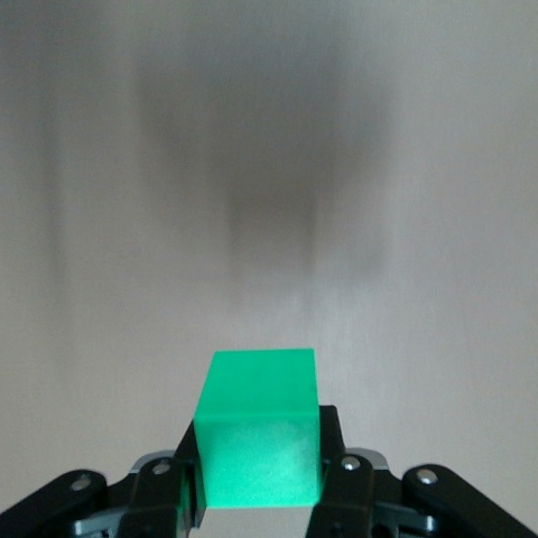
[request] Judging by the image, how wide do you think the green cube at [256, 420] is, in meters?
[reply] About 0.036 meters, judging by the image.
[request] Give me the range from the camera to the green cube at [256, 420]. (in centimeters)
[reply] It's about 12.5 centimeters away.
